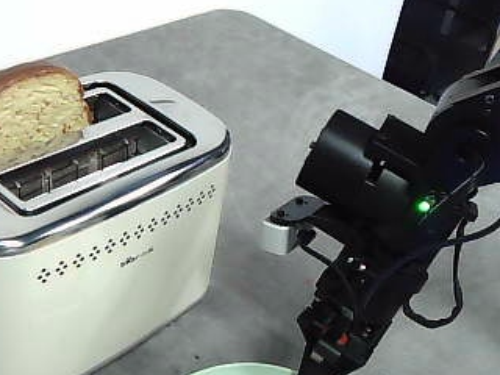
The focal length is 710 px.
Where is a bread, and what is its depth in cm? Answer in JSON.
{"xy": [17, 117], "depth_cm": 50.5}
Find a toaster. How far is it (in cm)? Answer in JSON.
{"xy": [42, 266], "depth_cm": 45.6}
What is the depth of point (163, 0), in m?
1.110
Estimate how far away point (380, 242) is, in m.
0.478
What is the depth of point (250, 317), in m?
0.667
